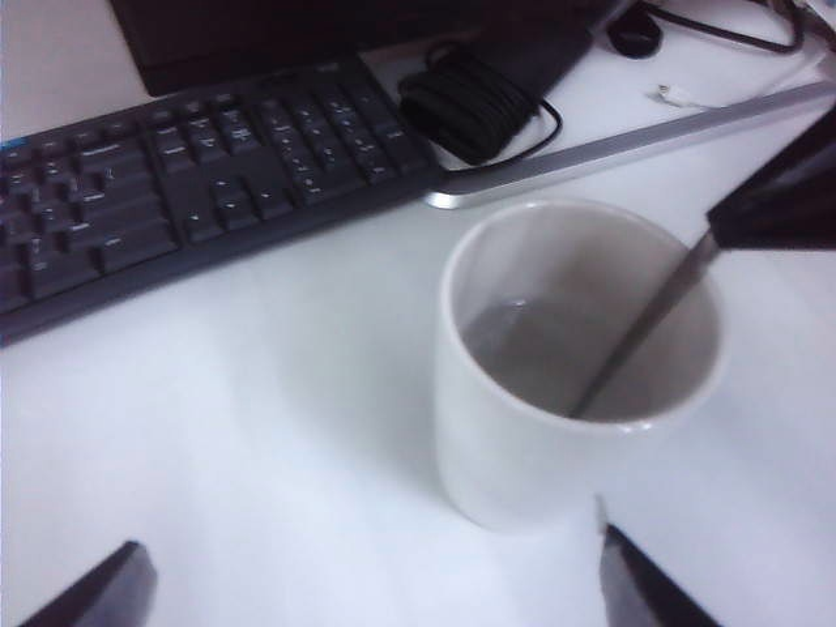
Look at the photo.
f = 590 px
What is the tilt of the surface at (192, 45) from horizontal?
88 deg
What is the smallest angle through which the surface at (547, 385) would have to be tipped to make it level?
69 deg
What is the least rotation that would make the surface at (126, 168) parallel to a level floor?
2 deg
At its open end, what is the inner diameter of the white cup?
0.078 metres
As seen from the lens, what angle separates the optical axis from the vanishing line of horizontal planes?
56 deg
